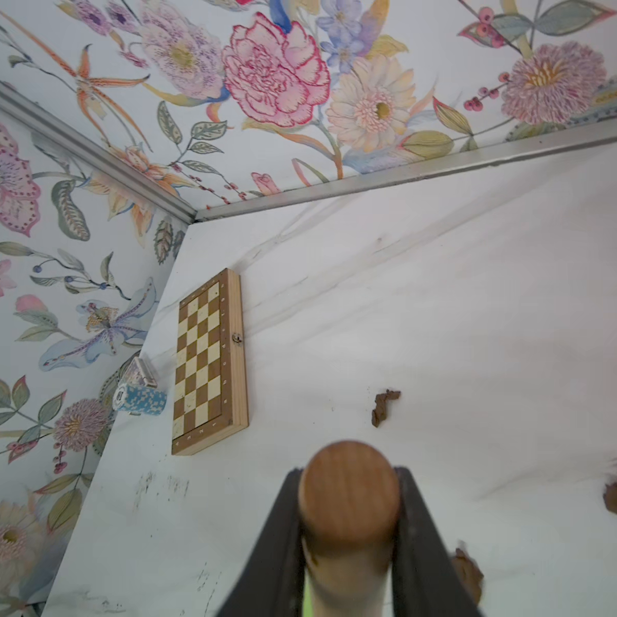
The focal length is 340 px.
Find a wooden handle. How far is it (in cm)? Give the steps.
Location: (347, 489)
Edge pixels: (303, 529), (395, 529)
Size in the image = 395 - 303 = 92 px
True size ≈ 1.8 cm
Depth = focal length * true size / size in the image = 340 * 1.8 / 92 = 6.7 cm
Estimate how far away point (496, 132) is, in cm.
41.2
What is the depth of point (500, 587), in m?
0.26
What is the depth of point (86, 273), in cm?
66.5
